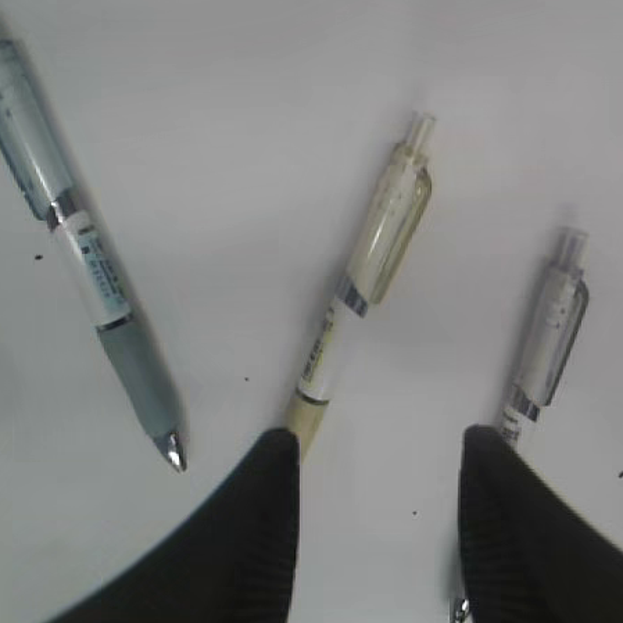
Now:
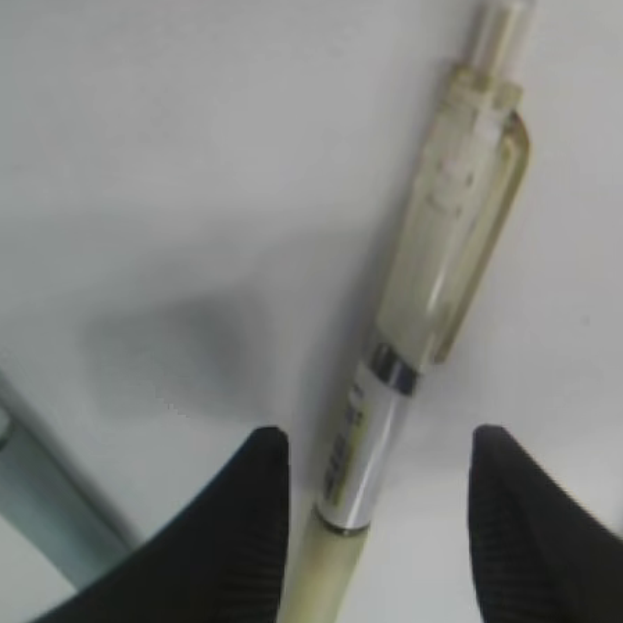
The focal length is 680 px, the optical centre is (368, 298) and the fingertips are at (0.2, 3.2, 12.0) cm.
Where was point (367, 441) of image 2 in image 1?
[334, 340]
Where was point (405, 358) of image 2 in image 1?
[360, 294]
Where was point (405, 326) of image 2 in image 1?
[362, 275]
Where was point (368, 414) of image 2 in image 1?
[336, 324]
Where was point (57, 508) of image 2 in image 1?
[145, 369]
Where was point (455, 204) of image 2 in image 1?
[392, 208]
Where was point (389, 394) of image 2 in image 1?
[350, 314]
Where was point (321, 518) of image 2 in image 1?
[300, 393]
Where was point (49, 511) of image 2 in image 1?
[140, 369]
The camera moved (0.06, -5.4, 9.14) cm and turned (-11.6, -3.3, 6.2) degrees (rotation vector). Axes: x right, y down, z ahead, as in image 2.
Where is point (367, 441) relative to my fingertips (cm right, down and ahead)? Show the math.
Match in image 1: (334, 340)
Lens distortion: small
With the camera's turn undone = (334, 340) rotated by (11.6, 3.3, -6.2) degrees = (370, 203)
Parallax in y = 203 - 441 = -238 px
Pixels from centre = 203 - 298 = -95 px
Depth = (focal length × move down - pixels from centre × move ahead) / parallax = (680 × (-5.4) - (-95) × 9.14) / (-238) = (-3672 - (-868.3)) / (-238) = -2803.7 / (-238) = 11.8 cm
Right of the camera = (x - centre x) × depth / focal length = (367 - 368) × 11.8 / 680 = 0.0 cm
Down from the camera = (y - centre y) × depth / focal length = (441 - 298) × 11.8 / 680 = 2.5 cm
Offset = (right, down, depth) - fingertips = (0.0, 2.5, 11.8) - (0.2, 3.2, 12.0) = (-0.2, -0.7, -0.2) cm
Is that point where the fingertips would close? yes
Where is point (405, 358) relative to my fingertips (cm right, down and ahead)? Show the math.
Match in image 1: (360, 294)
Lens distortion: small
With the camera's turn undone = (360, 294) rotated by (11.6, 3.3, -6.2) degrees = (392, 153)
Parallax in y = 153 - 358 = -205 px
Pixels from centre = 153 - 298 = -145 px
Depth = (focal length × move down - pixels from centre × move ahead) / parallax = (680 × (-5.4) - (-145) × 9.14) / (-205) = (-3672 - (-1325.3)) / (-205) = -2346.7 / (-205) = 11.4 cm
Right of the camera = (x - centre x) × depth / focal length = (405 - 368) × 11.4 / 680 = 0.6 cm
Down from the camera = (y - centre y) × depth / focal length = (358 - 298) × 11.4 / 680 = 1.0 cm
Offset = (right, down, depth) - fingertips = (0.6, 1.0, 11.4) - (0.2, 3.2, 12.0) = (0.4, -2.2, -0.6) cm
Is that point where the fingertips would close? no
